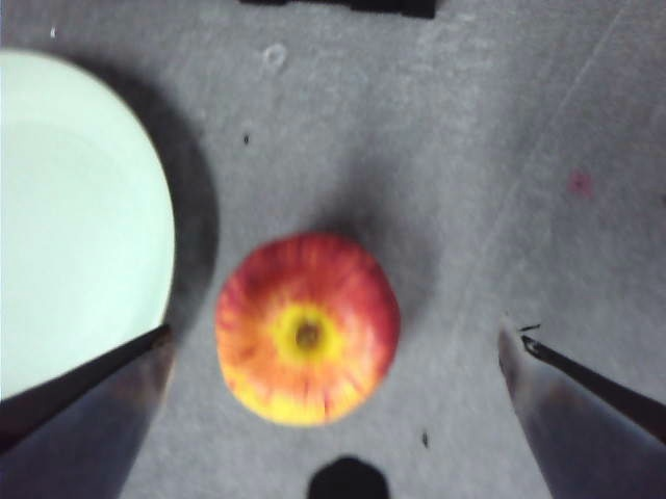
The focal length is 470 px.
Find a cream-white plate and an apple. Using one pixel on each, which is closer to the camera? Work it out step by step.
Cream-white plate: pixel (88, 213), depth ≈ 24.5 cm
Apple: pixel (308, 312), depth ≈ 16.4 cm
Depths: 16.4 < 24.5
Answer: apple
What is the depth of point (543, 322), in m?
0.211
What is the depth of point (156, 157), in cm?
21.9
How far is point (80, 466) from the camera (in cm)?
9.0
